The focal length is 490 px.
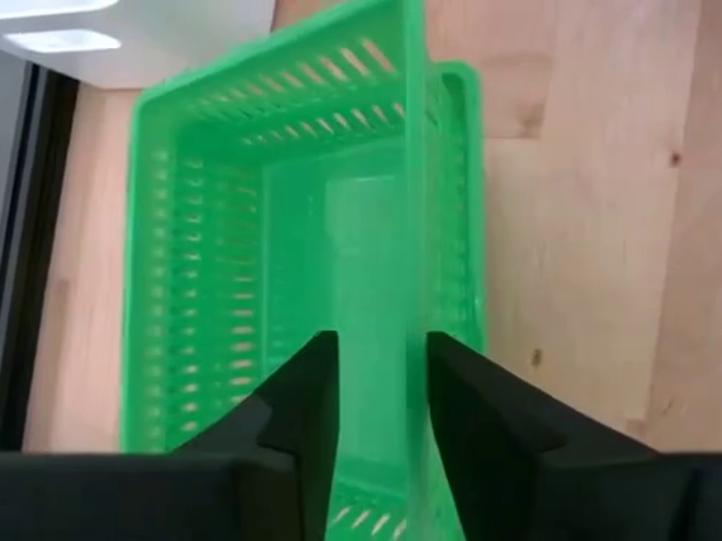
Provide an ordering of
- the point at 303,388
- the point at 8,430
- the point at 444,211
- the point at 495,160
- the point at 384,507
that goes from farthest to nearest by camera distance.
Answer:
the point at 8,430 > the point at 495,160 > the point at 384,507 > the point at 444,211 > the point at 303,388

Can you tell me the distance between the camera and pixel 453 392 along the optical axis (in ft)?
0.29

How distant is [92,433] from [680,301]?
0.920 feet

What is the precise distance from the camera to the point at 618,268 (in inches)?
7.09

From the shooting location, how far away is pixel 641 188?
180mm

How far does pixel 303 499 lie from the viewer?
0.06 m

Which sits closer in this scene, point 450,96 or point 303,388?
point 303,388

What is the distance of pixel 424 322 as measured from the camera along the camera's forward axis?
0.10 metres

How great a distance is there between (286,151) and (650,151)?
13.5 centimetres

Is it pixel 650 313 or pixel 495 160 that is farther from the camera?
pixel 495 160

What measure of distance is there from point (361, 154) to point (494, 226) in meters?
0.06

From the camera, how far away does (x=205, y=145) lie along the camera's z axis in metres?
0.18

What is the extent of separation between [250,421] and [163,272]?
4.76 inches

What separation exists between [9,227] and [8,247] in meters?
0.01

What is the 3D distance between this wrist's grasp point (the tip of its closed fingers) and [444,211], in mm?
43

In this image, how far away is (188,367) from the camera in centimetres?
17.7

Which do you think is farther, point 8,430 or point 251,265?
point 8,430

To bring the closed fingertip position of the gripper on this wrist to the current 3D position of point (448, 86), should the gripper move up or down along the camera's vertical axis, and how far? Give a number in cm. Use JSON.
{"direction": "up", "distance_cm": 7.2}

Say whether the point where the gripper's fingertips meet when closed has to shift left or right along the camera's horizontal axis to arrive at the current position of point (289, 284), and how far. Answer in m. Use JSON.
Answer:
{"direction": "left", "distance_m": 0.034}

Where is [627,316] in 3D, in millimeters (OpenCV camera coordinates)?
(95, 16, 178)

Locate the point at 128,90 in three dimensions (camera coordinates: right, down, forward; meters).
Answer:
(-0.129, -0.100, 0.265)

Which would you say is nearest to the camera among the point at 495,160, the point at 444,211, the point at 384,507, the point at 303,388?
the point at 303,388

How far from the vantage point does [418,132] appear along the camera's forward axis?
109mm

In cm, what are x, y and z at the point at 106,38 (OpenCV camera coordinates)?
(-10.5, -9.6, 19.5)

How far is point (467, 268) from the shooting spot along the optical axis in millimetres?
140

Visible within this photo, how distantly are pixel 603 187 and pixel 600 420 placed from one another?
8.5cm

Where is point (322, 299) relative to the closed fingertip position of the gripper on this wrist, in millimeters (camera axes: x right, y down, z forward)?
(-20, -8, 85)
